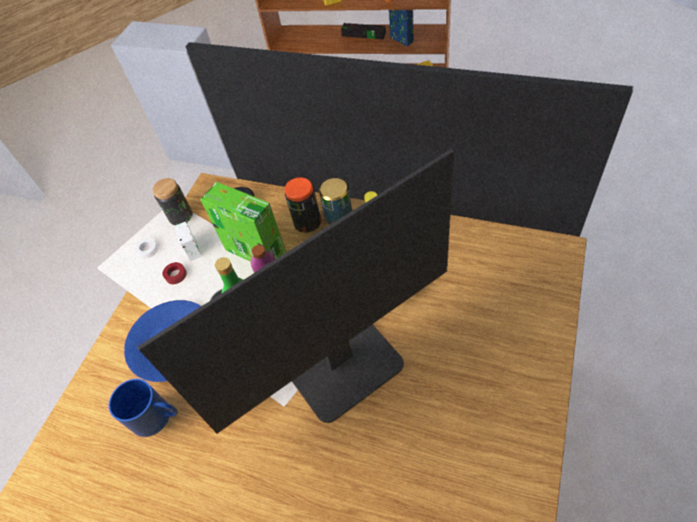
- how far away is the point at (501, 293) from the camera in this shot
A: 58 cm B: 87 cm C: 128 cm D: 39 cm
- C
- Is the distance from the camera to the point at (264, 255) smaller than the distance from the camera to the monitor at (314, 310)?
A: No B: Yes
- A
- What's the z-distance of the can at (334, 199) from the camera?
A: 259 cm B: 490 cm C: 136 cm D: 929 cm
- C
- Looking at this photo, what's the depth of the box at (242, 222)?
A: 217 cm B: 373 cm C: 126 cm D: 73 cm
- C
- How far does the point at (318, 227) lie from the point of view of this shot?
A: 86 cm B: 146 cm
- B
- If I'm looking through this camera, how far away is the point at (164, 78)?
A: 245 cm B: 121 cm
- A
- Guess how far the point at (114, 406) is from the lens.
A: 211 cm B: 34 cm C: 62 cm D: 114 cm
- D
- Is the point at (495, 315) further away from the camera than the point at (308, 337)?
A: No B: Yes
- B
